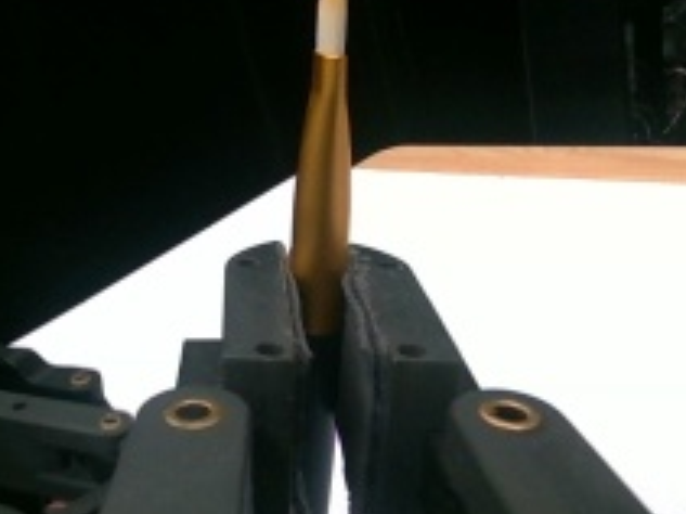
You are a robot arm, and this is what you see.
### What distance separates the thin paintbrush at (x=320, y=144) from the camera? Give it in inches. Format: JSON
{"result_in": 3.9}

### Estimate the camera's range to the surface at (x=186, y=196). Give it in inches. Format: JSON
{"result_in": 52.5}

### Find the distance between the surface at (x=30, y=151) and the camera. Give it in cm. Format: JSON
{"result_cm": 105.9}

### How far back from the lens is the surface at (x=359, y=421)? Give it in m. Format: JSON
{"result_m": 0.087}

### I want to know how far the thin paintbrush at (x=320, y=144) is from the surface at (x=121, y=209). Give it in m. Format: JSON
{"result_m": 1.181}

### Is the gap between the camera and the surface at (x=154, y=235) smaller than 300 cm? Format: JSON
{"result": true}

